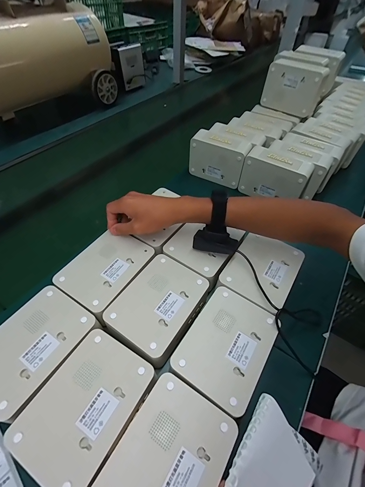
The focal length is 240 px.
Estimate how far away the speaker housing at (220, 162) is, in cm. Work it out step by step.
Edges: (189, 147), (242, 165)
Real size ~ 14.3 cm
Size in the image = sqrt((242 - 189)**2 + (165 - 147)**2) = 56 px
Depth = focal length * real size / size in the image = 240 * 14.3 / 56 = 61.3 cm
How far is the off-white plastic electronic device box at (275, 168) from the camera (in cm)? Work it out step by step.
Edges: (242, 167), (306, 183)
Real size ~ 15.4 cm
Size in the image = sqrt((306 - 242)**2 + (183 - 167)**2) = 66 px
Depth = focal length * real size / size in the image = 240 * 15.4 / 66 = 56.0 cm
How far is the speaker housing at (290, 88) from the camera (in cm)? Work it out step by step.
Edges: (266, 77), (320, 94)
Real size ~ 15.3 cm
Size in the image = sqrt((320 - 266)**2 + (94 - 77)**2) = 57 px
Depth = focal length * real size / size in the image = 240 * 15.3 / 57 = 64.4 cm
